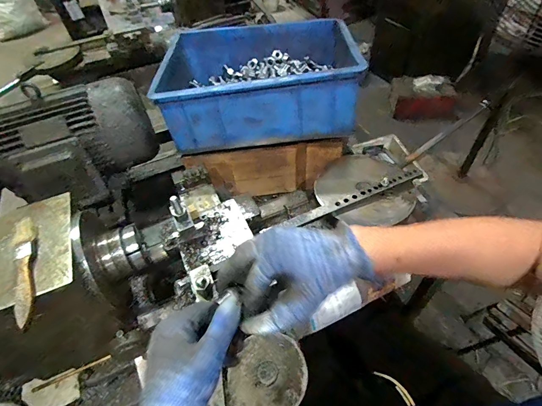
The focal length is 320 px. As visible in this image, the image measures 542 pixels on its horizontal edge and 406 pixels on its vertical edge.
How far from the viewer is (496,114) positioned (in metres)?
1.813

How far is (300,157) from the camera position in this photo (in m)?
0.713

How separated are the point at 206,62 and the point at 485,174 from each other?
163.0cm

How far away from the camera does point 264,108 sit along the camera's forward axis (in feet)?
1.989

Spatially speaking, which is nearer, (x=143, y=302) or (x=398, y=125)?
(x=143, y=302)

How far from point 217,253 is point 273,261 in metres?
0.230

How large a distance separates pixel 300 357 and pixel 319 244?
0.202m

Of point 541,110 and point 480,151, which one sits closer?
point 480,151

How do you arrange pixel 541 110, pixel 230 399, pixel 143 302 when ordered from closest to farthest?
pixel 230 399 → pixel 143 302 → pixel 541 110

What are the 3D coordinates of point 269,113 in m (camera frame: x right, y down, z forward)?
(-0.002, -0.174, 0.614)

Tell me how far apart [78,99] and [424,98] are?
6.923 feet

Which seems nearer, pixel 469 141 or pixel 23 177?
pixel 23 177

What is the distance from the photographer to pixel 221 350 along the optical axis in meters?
0.263

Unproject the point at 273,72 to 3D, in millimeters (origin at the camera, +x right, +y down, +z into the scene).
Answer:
(5, -286, 696)

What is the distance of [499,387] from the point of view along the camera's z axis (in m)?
1.125

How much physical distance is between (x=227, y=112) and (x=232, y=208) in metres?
0.197

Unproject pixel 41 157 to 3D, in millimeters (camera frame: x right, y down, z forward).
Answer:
(-425, -85, 589)

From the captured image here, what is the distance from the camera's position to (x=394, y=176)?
615mm

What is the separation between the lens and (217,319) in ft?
0.920

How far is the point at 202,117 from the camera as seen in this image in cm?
61.7

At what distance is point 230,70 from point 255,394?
69.0cm

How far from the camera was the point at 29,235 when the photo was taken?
0.402m

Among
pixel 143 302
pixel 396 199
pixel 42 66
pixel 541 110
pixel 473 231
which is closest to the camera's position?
pixel 473 231
